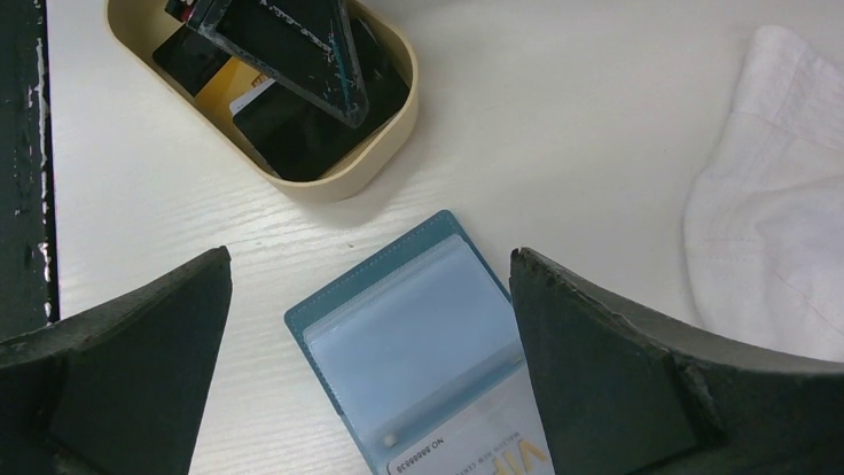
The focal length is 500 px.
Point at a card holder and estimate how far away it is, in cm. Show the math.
Position in the image: (405, 331)
Edge pixels: (329, 396), (500, 285)
Span in pixels = √((500 − 329)² + (396 − 285)²) = 204 px
True span ≈ 9.9 cm
Depth = focal length × true span ÷ span in pixels = 500 × 9.9 ÷ 204 = 24.3 cm
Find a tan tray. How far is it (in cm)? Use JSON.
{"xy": [141, 24], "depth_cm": 30.7}
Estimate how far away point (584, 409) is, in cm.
9.7
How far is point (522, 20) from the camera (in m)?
0.29
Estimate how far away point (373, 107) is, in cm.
27.9
